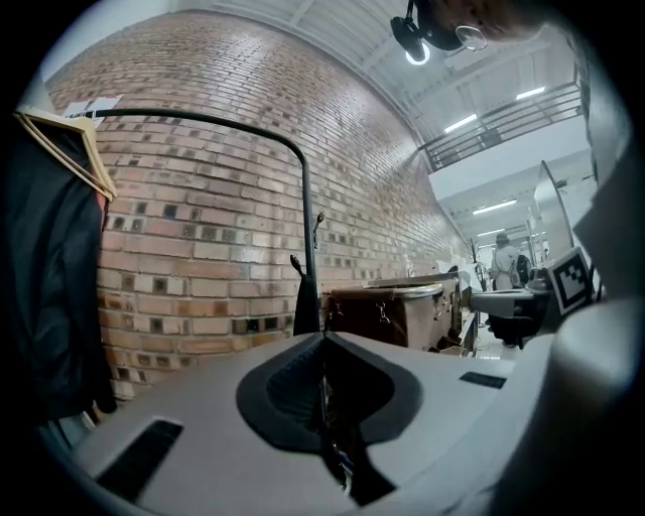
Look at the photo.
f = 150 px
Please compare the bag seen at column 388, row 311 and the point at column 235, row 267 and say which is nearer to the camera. The bag seen at column 388, row 311.
